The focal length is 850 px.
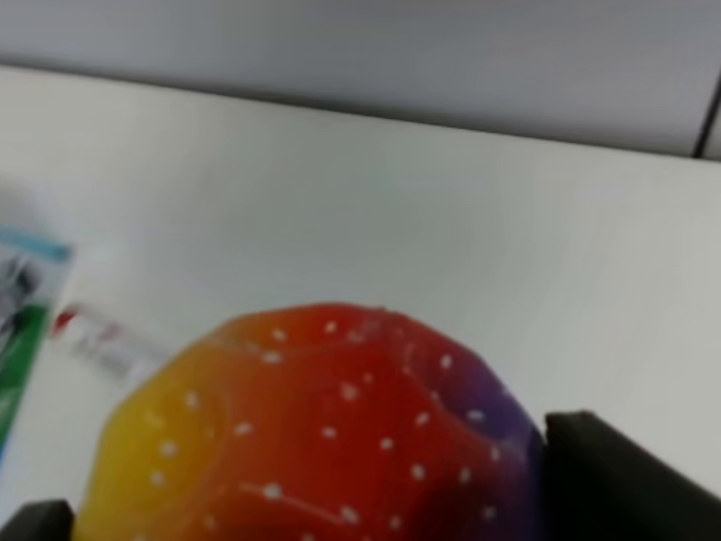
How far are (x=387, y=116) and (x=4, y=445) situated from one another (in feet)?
0.699

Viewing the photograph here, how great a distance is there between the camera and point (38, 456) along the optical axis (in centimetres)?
35.7

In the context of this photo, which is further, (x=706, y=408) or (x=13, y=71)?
(x=13, y=71)

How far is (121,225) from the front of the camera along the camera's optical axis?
1.236 ft

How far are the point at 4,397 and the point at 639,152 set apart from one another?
0.909ft

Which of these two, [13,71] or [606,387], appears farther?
[13,71]

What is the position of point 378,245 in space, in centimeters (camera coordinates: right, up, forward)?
(0.7, 1.0, 33.6)

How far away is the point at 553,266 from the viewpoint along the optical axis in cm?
31.4

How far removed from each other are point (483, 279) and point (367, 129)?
3.31 inches

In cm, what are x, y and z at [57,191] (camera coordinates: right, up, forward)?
(-13.6, 3.5, 39.4)

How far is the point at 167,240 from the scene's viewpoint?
366 mm

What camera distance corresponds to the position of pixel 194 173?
1.221ft

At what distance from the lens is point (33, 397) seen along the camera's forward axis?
367 millimetres

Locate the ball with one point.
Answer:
(323, 477)

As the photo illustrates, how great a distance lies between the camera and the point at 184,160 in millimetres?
376

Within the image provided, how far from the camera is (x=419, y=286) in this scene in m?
0.327

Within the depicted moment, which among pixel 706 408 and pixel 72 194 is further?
pixel 72 194

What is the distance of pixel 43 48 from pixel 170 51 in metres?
0.081
